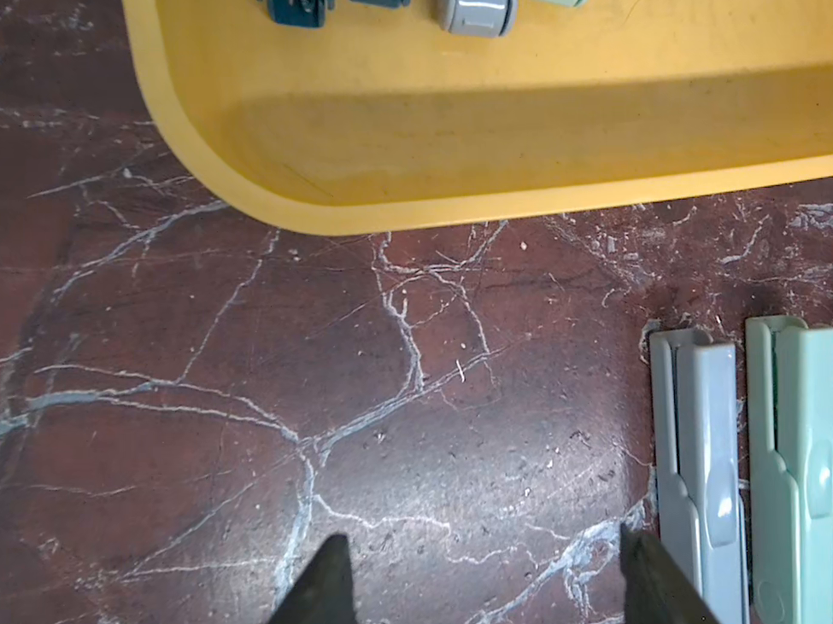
> Does the yellow plastic toolbox at (800, 32) lie on the left-hand or right-hand side of the gripper?
Right.
> What is the projected distance from the fingertips to the yellow plastic toolbox at (800, 32) along the approach direction, in meters?
0.252 m.
> In the wrist camera image, does the gripper need to move up or down to point straight at the yellow plastic toolbox at (800, 32)?
Up.
